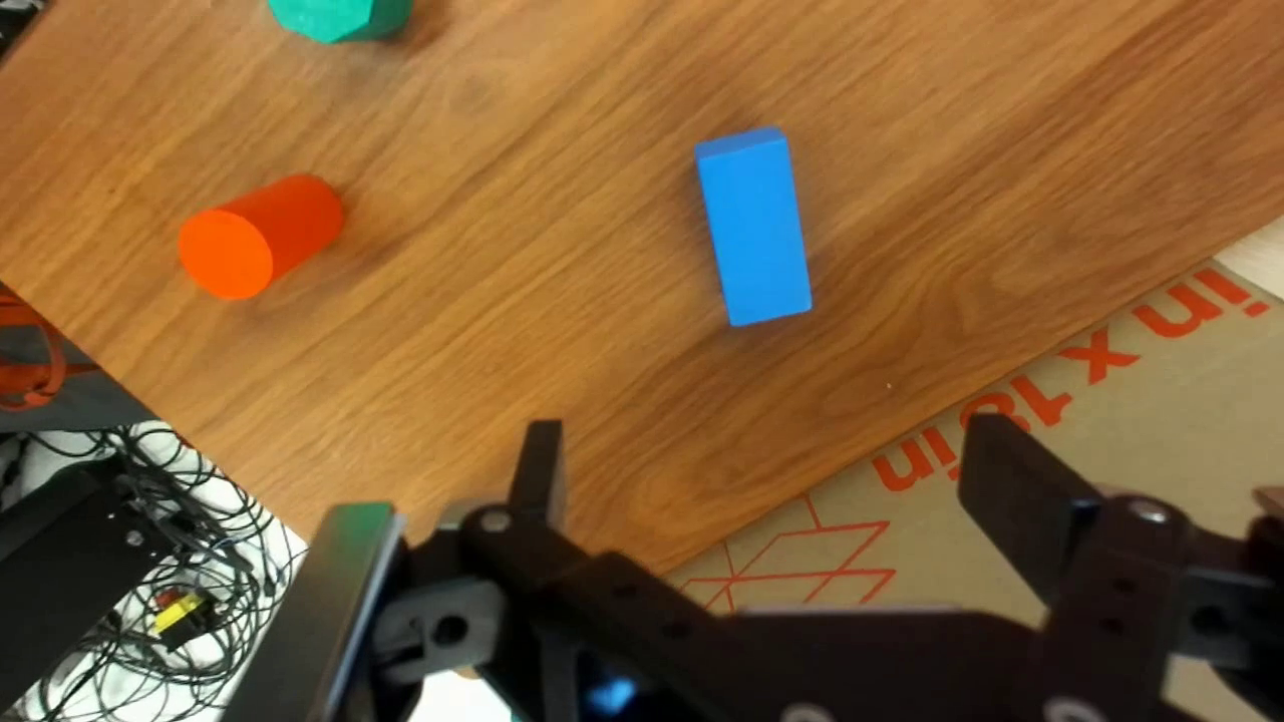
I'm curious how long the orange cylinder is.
63 millimeters
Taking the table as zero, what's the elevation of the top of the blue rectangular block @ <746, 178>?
48 millimeters
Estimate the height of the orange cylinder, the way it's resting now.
62 millimeters
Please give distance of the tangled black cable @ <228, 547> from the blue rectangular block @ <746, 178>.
1377 millimeters
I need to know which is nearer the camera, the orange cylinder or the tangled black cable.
The orange cylinder
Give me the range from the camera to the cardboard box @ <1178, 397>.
269 millimeters
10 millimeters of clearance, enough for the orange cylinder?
No
